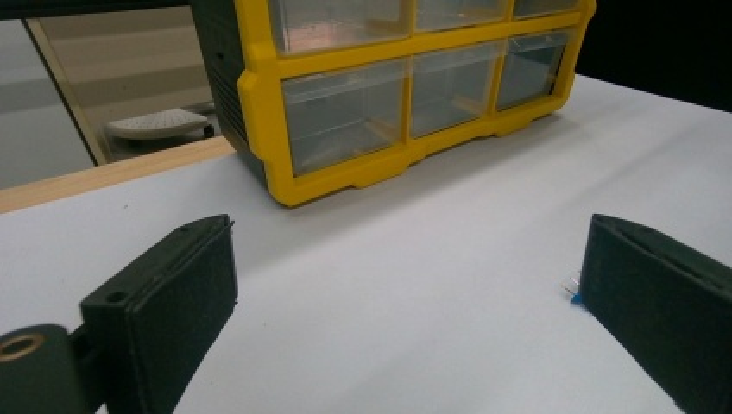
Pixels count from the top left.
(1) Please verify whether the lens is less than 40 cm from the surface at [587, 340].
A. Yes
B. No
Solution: A.
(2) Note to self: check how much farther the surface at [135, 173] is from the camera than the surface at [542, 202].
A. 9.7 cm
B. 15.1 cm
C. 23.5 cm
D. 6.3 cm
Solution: A.
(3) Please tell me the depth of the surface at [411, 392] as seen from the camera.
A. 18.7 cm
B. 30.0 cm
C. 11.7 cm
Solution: A.
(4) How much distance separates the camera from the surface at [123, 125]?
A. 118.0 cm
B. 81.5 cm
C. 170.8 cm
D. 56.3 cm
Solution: A.
